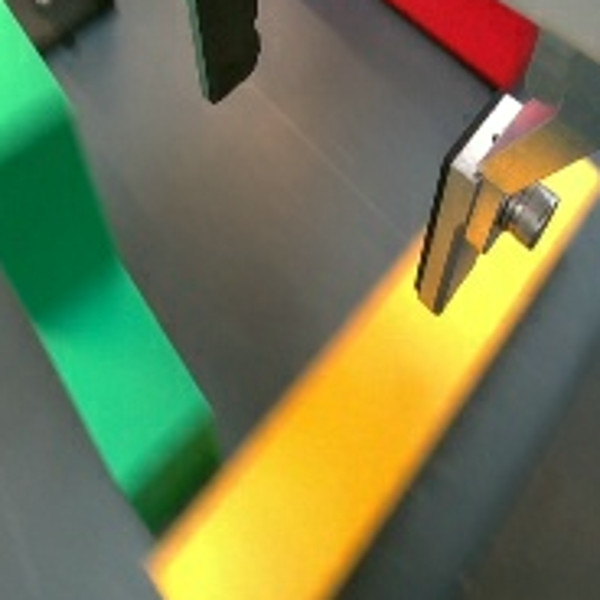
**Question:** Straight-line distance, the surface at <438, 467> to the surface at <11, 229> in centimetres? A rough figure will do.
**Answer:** 16

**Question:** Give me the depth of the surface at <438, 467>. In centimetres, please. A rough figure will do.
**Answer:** 20

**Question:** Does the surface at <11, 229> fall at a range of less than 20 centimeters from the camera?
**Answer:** yep

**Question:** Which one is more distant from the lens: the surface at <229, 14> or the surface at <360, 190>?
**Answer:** surface at <360, 190>

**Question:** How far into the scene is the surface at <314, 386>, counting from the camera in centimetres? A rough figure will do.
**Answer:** 17

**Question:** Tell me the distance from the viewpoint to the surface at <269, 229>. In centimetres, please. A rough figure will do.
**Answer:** 23

